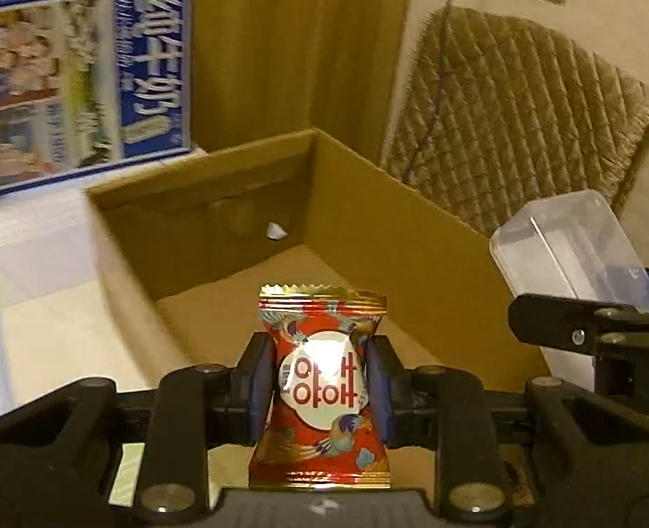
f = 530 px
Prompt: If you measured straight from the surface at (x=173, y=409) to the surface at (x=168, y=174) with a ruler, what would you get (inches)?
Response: 12

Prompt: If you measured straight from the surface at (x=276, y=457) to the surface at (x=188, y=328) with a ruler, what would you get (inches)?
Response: 12

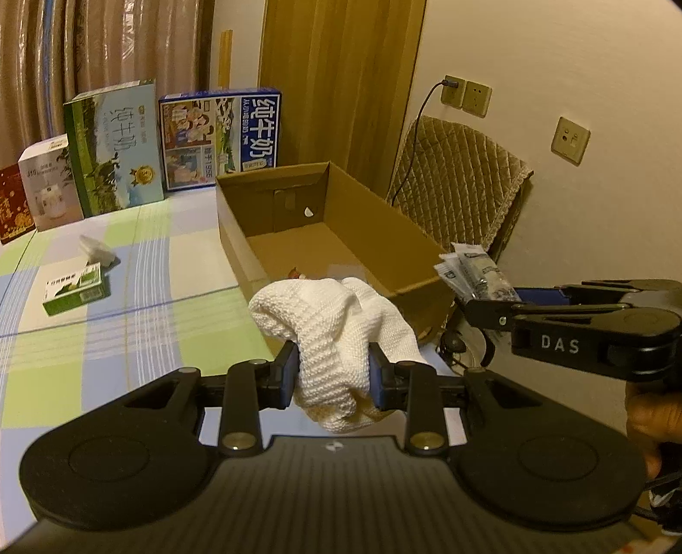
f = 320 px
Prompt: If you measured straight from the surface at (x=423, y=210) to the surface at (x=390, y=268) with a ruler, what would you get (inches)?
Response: 19

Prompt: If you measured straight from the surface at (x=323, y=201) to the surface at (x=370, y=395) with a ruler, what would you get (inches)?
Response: 20

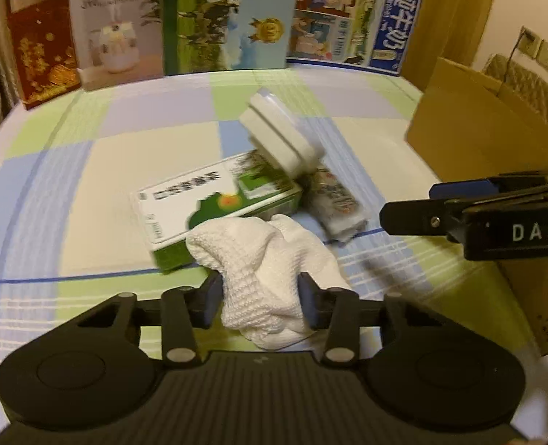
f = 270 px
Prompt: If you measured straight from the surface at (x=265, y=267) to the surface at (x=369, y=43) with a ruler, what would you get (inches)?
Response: 20

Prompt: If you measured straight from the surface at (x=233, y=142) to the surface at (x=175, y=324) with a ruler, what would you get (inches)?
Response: 9

